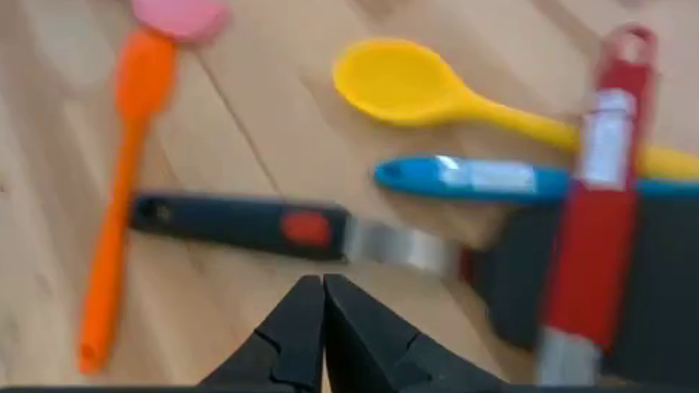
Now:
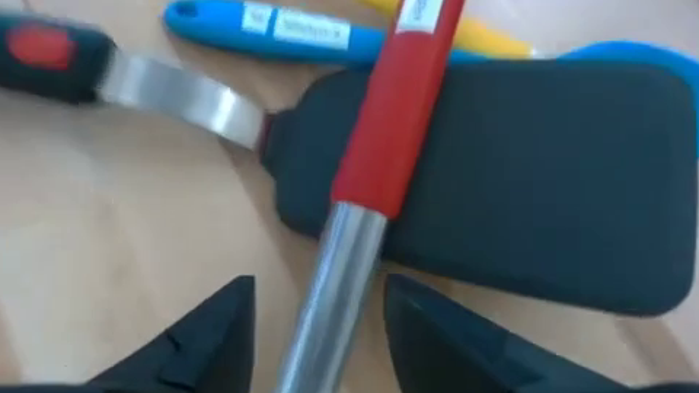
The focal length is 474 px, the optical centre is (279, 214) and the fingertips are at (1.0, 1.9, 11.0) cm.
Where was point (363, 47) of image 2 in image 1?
[548, 186]
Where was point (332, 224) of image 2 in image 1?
[548, 345]
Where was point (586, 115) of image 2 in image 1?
out of view
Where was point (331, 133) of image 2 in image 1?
[531, 266]
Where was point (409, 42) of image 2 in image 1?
[600, 198]
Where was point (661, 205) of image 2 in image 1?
out of view
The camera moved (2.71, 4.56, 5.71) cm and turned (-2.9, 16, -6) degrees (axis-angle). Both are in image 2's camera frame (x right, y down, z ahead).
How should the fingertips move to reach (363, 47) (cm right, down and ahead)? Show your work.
Match in image 1: (548, 186)
Lens distortion: small
With the camera's turn undone = (548, 186) rotated by (2.9, -16, 6) degrees = (397, 185)
Disparity in y = 185 - 47 = 138 px
Pixels from centre = 185 - 214 = -29 px
Depth = (focal length × move down - pixels from centre × move ahead) / disparity = (474 × 4.56 - (-29) × 5.71) / 138 = (2161.44 - (-165.59)) / 138 = 2327.03 / 138 = 16.9 cm
Right of the camera = (x - centre x) × depth / focal length = (363 - 279) × 16.9 / 474 = 3.0 cm
Down from the camera = (y - centre y) × depth / focal length = (47 - 214) × 16.9 / 474 = -6.0 cm
Offset = (right, down, depth) - fingertips = (3.0, -6.0, 16.9) - (1.0, 1.9, 11.0) = (2.0, -7.9, 5.9) cm
Between the fingers? no
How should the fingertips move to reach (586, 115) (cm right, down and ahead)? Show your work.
Match in image 1: out of view, so can't triangulate
Depth by eye ≈ 13.5 cm
Right of the camera = (x - centre x) × depth / focal length = (586 - 279) × 13.5 / 474 = 8.7 cm
Down from the camera = (y - centre y) × depth / focal length = (115 - 214) × 13.5 / 474 = -2.8 cm
Offset = (right, down, depth) - fingertips = (8.7, -2.8, 13.5) - (1.0, 1.9, 11.0) = (7.7, -4.7, 2.5) cm
Between the fingers? no
